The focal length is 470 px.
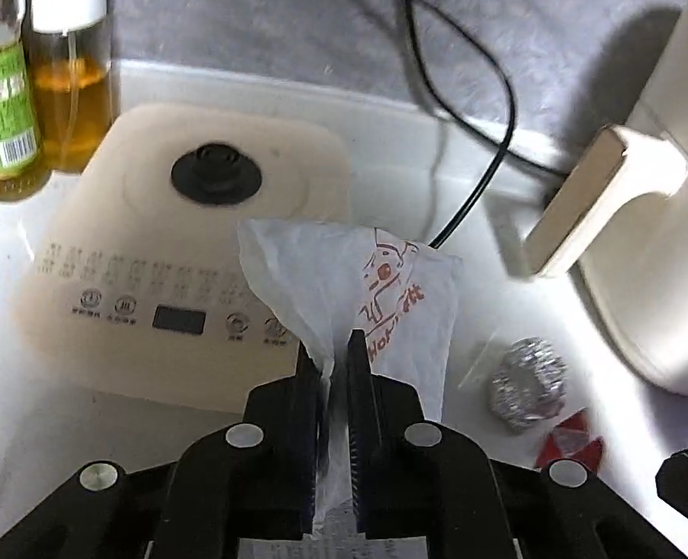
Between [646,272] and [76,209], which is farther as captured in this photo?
[646,272]

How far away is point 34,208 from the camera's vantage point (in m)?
0.261

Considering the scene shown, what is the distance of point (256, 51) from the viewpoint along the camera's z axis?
314 mm

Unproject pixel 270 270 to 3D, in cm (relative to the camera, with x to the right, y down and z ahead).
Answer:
(-1.6, -0.2, 10.4)

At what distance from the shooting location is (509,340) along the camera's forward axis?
0.284 metres

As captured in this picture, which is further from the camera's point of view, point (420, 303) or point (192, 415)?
point (192, 415)

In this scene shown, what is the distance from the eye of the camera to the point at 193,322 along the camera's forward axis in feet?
0.688

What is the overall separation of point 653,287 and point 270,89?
12.11 inches

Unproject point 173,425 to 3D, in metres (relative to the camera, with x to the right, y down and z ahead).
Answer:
(-0.078, 0.069, 0.201)

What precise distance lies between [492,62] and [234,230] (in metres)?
0.190

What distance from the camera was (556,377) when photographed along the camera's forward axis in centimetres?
22.7

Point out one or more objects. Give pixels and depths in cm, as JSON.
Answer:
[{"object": "cream induction cooker", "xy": [189, 226], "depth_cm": 24.7}]

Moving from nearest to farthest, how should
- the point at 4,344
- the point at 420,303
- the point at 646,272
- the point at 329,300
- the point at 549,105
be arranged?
the point at 329,300, the point at 420,303, the point at 4,344, the point at 646,272, the point at 549,105

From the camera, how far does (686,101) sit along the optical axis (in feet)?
0.737

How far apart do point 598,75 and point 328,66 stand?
0.757 ft

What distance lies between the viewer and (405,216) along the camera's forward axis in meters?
0.340

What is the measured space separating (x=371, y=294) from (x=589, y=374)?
22.7 cm

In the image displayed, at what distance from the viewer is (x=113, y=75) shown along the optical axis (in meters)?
0.309
